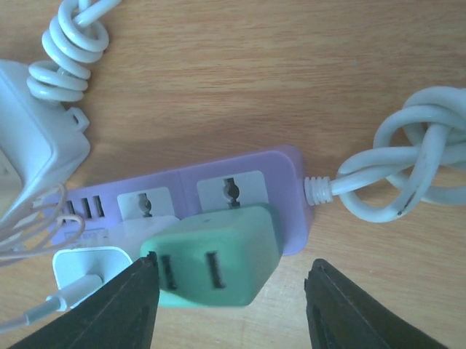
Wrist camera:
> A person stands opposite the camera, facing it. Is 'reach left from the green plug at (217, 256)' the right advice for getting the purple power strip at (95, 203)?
no
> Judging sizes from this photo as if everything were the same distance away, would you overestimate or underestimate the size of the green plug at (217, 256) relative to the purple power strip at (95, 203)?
overestimate
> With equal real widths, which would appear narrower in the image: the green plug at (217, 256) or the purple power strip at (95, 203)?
the purple power strip
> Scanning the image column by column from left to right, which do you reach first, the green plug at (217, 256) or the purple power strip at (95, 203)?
the purple power strip
